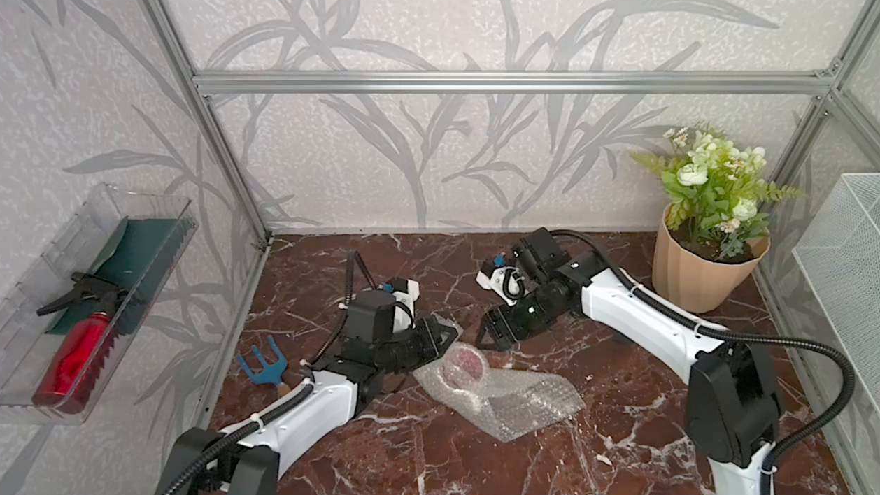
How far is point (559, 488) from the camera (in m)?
0.860
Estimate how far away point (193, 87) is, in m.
0.946
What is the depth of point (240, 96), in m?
0.998
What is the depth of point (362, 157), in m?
1.117
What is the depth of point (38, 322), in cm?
64.2
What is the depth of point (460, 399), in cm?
88.5
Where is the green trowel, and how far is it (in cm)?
(132, 266), 73.7 cm
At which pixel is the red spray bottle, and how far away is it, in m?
(84, 347), 0.609 m
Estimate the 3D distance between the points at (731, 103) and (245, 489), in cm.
104.9
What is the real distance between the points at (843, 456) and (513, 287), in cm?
67.8
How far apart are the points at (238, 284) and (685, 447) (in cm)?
100.0
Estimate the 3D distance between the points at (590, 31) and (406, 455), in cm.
81.3
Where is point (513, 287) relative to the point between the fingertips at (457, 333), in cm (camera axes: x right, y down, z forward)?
9.2, -8.0, -4.9
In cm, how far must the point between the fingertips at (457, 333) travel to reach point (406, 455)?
23.0
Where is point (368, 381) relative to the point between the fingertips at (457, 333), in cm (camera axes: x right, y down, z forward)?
-10.3, 3.8, -21.5
